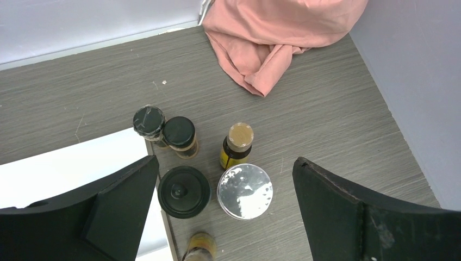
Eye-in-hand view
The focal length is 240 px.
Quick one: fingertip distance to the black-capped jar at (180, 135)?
About 16.2 centimeters
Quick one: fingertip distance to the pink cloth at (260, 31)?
About 31.9 centimeters
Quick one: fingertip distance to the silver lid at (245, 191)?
About 10.2 centimeters
